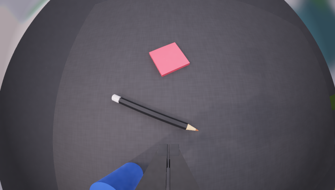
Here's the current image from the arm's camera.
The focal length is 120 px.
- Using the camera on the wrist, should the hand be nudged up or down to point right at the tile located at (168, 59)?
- up
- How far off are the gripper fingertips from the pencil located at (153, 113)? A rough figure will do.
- about 7 cm
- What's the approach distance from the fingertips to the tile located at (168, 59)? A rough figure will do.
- about 12 cm
